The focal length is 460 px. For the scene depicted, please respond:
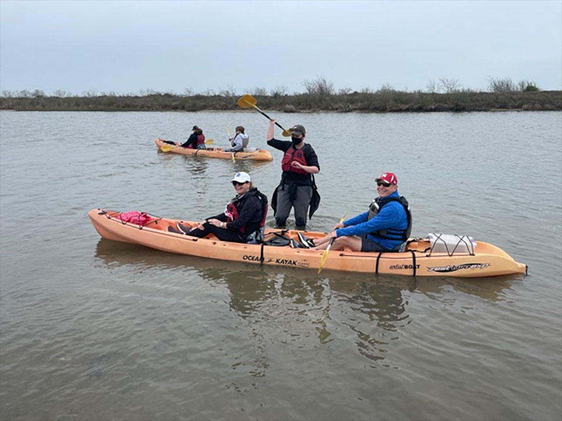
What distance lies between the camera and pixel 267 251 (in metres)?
6.61

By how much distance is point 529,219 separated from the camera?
29.0ft

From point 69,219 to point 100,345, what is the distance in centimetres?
516

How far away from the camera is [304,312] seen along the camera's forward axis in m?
5.29

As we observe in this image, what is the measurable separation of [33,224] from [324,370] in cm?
680

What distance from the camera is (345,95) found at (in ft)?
143

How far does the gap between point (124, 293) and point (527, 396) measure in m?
4.47

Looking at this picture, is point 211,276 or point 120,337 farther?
point 211,276

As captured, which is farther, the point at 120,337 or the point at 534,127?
the point at 534,127

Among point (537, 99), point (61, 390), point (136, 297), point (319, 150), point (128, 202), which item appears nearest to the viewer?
point (61, 390)

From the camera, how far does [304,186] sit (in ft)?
25.6

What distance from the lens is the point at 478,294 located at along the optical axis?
5.82 m

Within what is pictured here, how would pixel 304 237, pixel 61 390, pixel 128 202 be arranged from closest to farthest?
pixel 61 390, pixel 304 237, pixel 128 202

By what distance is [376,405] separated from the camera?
3.71 m

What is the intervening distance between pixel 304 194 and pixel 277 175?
231 inches

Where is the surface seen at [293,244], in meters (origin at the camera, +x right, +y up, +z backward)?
(0.18, -0.50, -6.86)

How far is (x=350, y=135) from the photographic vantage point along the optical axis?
76.9 feet

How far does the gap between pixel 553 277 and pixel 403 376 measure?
338 centimetres

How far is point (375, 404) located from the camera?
3.72 m

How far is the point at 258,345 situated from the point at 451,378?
5.92 feet

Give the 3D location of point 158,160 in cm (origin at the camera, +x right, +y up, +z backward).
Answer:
(-429, 175, -1619)

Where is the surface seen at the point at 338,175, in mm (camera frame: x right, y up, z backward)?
(1657, 1028, -13430)

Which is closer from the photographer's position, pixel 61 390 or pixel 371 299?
pixel 61 390
